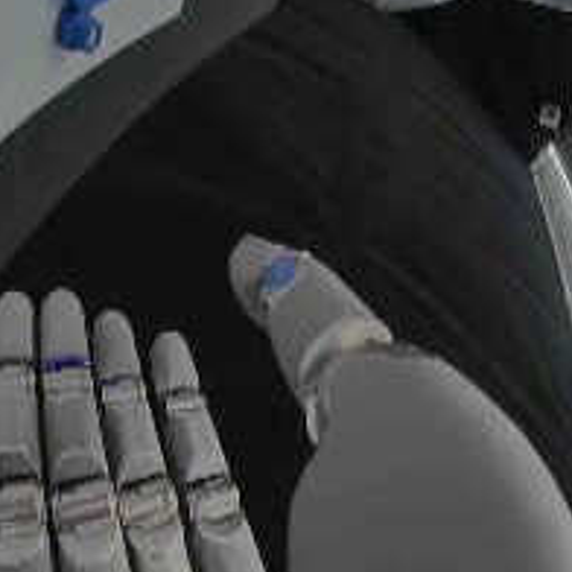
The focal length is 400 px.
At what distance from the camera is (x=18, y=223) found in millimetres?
238

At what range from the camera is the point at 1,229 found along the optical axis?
218mm

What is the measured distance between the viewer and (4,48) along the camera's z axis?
5.82 inches

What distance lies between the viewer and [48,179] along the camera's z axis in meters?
0.26

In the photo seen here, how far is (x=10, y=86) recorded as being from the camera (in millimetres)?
165

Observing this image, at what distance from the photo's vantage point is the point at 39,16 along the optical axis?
161mm

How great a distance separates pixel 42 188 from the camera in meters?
0.25
